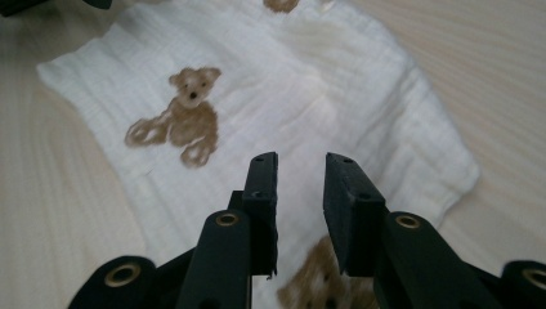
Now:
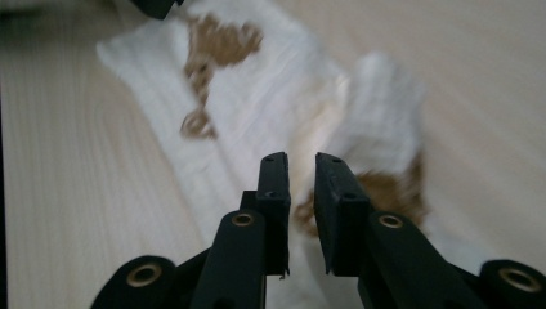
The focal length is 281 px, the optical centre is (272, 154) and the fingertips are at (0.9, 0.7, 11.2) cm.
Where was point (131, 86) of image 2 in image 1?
[75, 104]
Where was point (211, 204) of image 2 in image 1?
[155, 203]
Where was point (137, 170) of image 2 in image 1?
[82, 183]
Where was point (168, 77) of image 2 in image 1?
[111, 92]
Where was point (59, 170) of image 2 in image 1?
[3, 192]
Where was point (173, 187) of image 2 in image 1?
[118, 193]
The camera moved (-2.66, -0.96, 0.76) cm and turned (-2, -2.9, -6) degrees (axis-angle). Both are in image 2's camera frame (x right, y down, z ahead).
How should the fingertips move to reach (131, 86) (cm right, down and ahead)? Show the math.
Match in image 1: (75, 104)
Lens distortion: small
Corrected for the turn = (75, 104) rotated by (2, 2.9, 6) degrees = (101, 76)
Shift in x = 101 − 131 = -30 px
Pixels from centre = 101 − 272 = -171 px
Depth = (focal length × move right − pixels from centre × move ahead) ÷ shift = (281 × (-2.66) − (-171) × 0.76) ÷ (-30) = (-747.46 − (-129.96)) ÷ (-30) = -617.5 ÷ (-30) = 20.6 cm
Right of the camera = (x − centre x) × depth ÷ focal length = (131 − 272) × 20.6 ÷ 281 = -10.3 cm
Down from the camera = (y − centre y) × depth ÷ focal length = (86 − 154) × 20.6 ÷ 281 = -5.0 cm
From the fingertips = (right, down, depth) − fingertips = (-10.3, -5.0, 20.6) − (0.9, 0.7, 11.2) = (-11.2, -5.7, 9.4) cm
Would the fingertips close on that exact spot? no
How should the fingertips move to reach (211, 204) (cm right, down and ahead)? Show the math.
Match in image 1: (155, 203)
Lens distortion: small
Corrected for the turn = (155, 203) rotated by (2, 2.9, 6) degrees = (168, 181)
Shift in x = 168 − 211 = -43 px
Pixels from centre = 168 − 272 = -104 px
Depth = (focal length × move right − pixels from centre × move ahead) ÷ shift = (281 × (-2.66) − (-104) × 0.76) ÷ (-43) = (-747.46 − (-79.04)) ÷ (-43) = -668.42 ÷ (-43) = 15.5 cm
Right of the camera = (x − centre x) × depth ÷ focal length = (211 − 272) × 15.5 ÷ 281 = -3.4 cm
Down from the camera = (y − centre y) × depth ÷ focal length = (204 − 154) × 15.5 ÷ 281 = 2.8 cm
From the fingertips = (right, down, depth) − fingertips = (-3.4, 2.8, 15.5) − (0.9, 0.7, 11.2) = (-4.3, 2.1, 4.3) cm
Would the fingertips close on that exact spot? no
